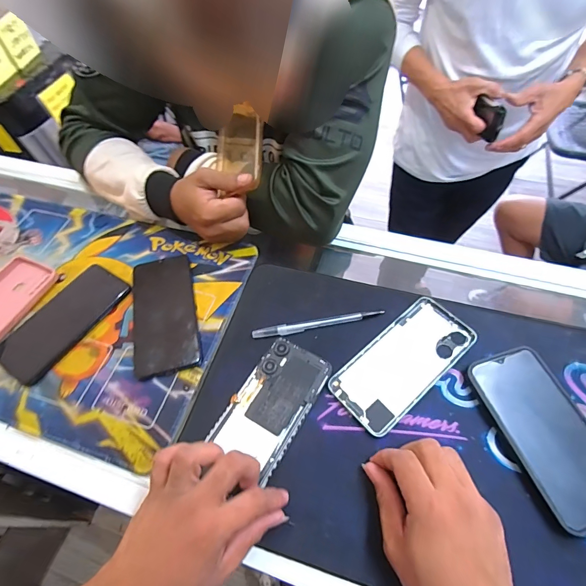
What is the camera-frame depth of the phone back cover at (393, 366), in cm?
39.6
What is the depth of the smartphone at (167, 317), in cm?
45.3
